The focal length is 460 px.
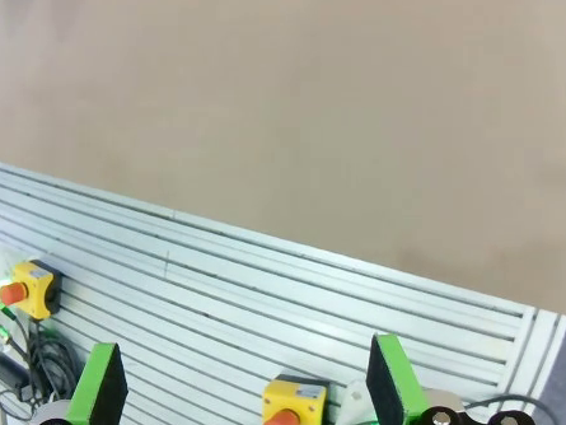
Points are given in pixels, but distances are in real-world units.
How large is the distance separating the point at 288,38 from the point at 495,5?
0.189m

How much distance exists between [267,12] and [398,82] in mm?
140

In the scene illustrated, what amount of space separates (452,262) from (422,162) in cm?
8.8

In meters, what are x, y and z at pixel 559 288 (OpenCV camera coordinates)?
(0.236, 0.063, 0.341)

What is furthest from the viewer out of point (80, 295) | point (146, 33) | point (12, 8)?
point (80, 295)

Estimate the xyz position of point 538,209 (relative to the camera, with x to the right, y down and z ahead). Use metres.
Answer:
(0.212, -0.003, 0.343)

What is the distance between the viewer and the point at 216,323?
0.625 m

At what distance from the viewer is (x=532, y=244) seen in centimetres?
34.8

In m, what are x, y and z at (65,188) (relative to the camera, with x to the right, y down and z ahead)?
(-0.361, -0.040, 0.709)

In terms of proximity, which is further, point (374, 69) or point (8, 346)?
point (8, 346)

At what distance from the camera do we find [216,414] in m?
0.644

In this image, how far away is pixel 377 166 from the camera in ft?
1.277

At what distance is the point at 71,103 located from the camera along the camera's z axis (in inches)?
19.95

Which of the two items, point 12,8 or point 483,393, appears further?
point 12,8

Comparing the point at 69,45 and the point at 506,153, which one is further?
the point at 69,45

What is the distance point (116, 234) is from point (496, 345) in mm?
556

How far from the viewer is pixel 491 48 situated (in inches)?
13.47

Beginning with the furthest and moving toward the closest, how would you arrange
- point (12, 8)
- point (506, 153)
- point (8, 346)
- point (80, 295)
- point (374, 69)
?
point (8, 346), point (80, 295), point (12, 8), point (374, 69), point (506, 153)

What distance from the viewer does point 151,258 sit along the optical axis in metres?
0.656

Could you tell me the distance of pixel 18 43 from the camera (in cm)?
53.5

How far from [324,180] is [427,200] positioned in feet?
0.302

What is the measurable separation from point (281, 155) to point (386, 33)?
0.475 feet

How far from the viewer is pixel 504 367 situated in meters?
0.489
